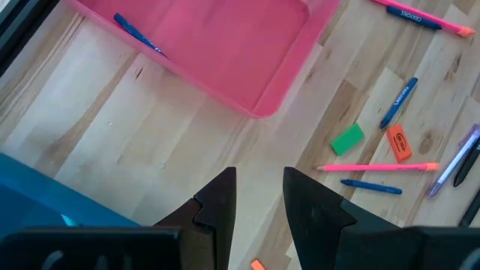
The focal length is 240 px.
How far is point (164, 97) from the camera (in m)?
0.272
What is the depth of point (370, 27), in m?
0.324
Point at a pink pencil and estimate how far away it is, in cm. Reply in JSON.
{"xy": [463, 31], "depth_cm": 34.4}
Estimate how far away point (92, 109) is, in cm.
25.8
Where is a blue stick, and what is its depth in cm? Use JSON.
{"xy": [352, 183], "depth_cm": 30.6}
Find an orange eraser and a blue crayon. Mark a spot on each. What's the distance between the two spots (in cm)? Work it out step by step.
Orange eraser: at (397, 138), depth ≈ 31.7 cm
Blue crayon: at (402, 97), depth ≈ 32.3 cm
Gap across the image ≈ 5.6 cm
Depth gap = 32.3 - 31.7 = 0.6 cm
Distance = √(gap across the image² + depth gap²) = √(5.6² + 0.6²) = 5.6 cm
